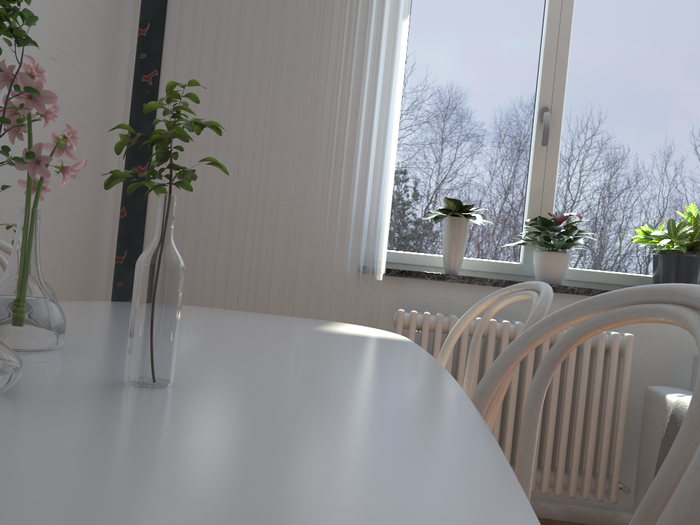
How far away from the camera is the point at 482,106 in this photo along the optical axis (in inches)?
108

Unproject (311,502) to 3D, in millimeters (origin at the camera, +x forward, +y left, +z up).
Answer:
(332, 21, -126)

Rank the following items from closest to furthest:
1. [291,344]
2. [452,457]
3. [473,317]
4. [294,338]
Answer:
[452,457], [291,344], [294,338], [473,317]

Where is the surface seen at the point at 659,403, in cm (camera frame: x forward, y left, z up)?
(209, -107, -45)

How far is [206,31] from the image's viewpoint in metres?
2.53

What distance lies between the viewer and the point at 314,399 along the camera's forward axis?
23.5 inches

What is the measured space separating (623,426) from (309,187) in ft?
4.92

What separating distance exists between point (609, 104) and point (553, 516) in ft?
5.81

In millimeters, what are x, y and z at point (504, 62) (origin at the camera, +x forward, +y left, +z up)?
(2732, -698, 949)

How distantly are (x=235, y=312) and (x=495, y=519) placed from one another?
4.04 ft

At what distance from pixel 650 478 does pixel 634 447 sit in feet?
1.07

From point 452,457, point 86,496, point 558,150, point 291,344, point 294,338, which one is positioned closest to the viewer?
point 86,496

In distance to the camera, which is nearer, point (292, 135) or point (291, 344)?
point (291, 344)

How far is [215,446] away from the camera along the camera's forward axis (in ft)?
1.37

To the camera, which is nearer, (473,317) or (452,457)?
(452,457)

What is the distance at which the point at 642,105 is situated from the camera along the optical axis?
8.75ft

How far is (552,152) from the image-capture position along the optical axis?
8.75 ft

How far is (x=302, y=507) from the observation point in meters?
0.32

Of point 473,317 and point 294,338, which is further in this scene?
point 473,317

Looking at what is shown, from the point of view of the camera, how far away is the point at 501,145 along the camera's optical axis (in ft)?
8.96

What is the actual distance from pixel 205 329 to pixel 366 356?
32 centimetres

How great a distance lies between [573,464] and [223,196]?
1.71m

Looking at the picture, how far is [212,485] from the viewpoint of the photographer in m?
0.34
